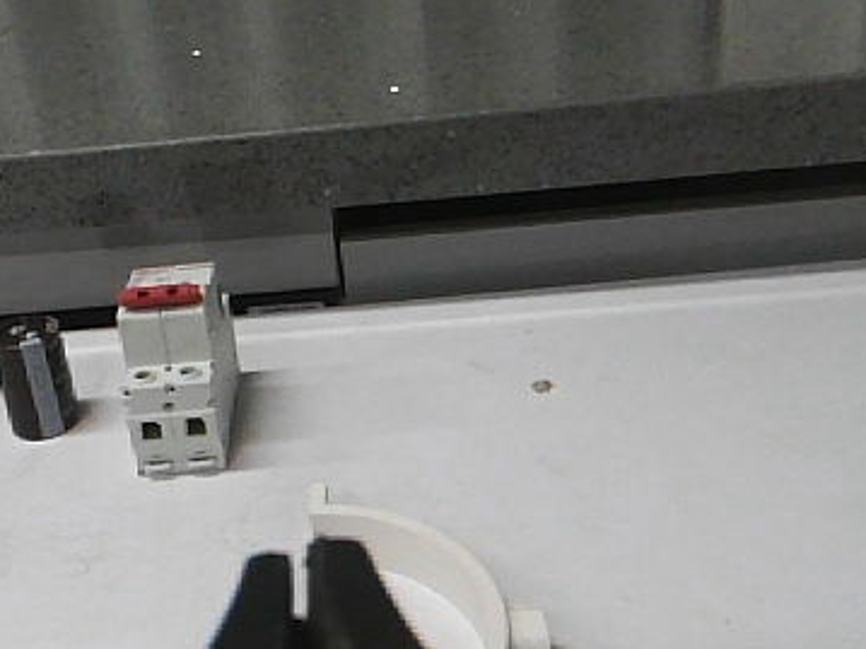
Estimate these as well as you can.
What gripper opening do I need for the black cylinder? 0.028 meters.
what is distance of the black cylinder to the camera 0.495 meters.
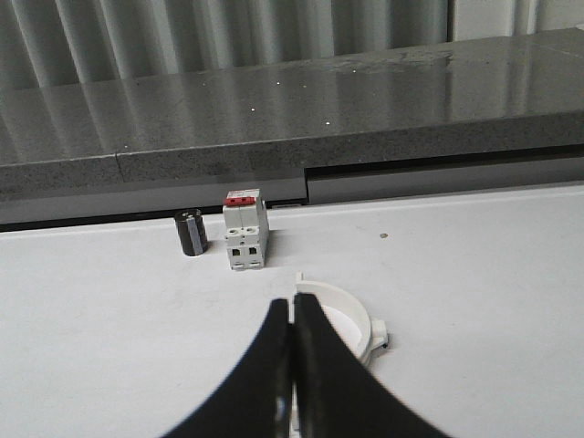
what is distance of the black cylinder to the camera 0.495 meters.
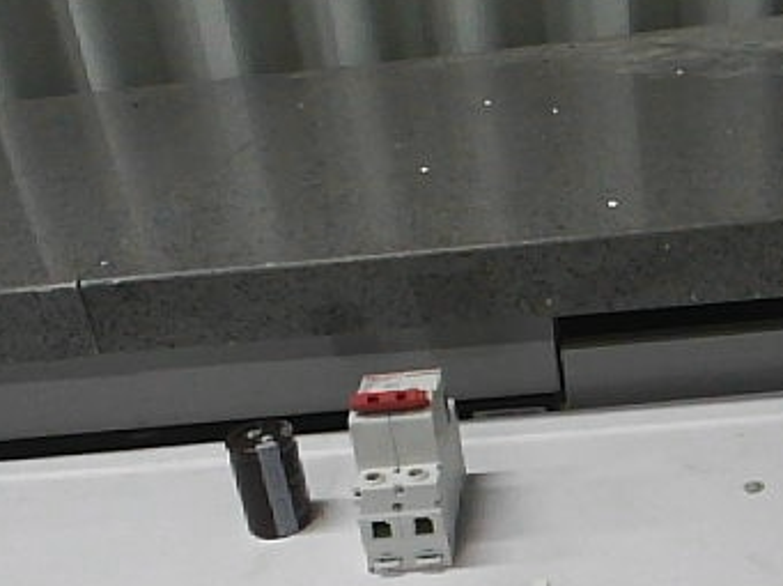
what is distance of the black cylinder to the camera 0.494 meters.
